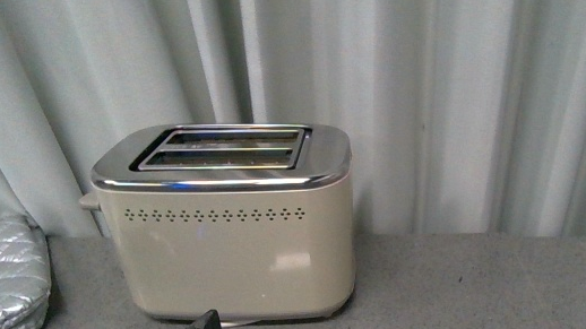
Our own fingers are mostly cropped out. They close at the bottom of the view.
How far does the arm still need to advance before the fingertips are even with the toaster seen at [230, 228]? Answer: 11.3 in.
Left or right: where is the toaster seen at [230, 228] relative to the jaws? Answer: Left.
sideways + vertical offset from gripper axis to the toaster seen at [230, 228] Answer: Left by 5.2 in, then down by 5.9 in.
